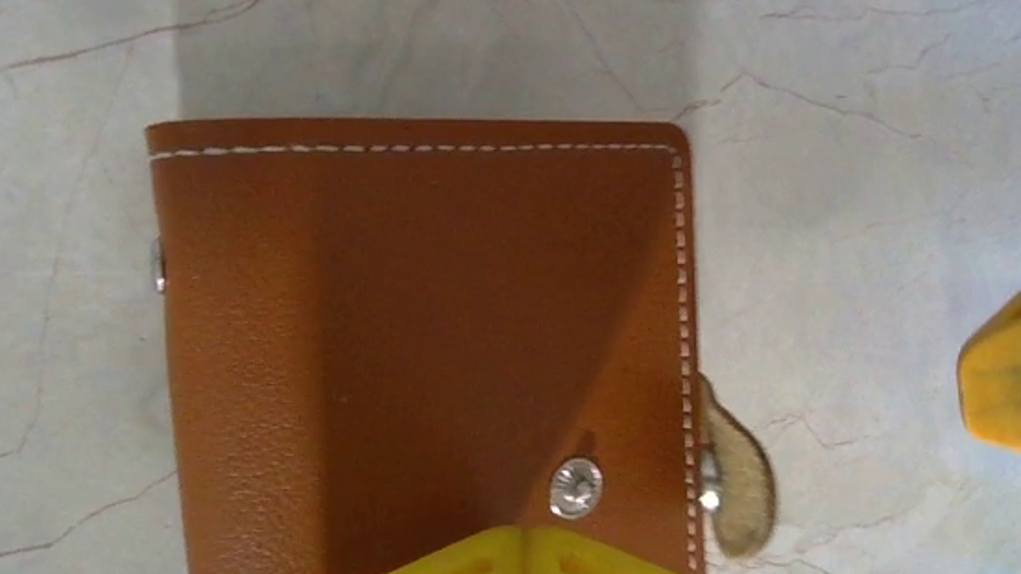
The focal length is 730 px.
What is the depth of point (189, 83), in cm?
9.4
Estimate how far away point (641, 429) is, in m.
0.110
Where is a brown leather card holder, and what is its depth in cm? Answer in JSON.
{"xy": [425, 310], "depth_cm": 9.0}
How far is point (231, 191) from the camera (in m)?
0.080
